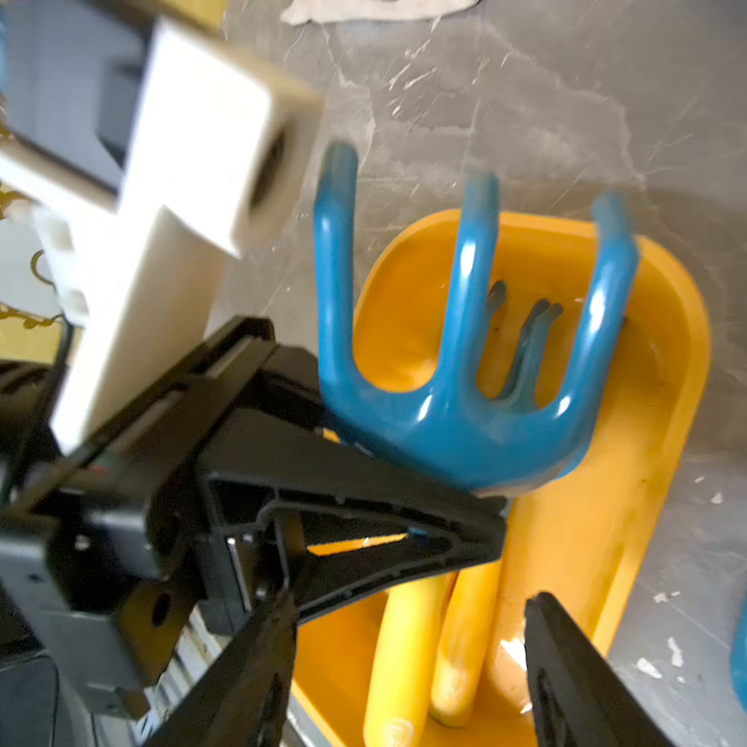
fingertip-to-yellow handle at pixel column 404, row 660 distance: 0.10 m
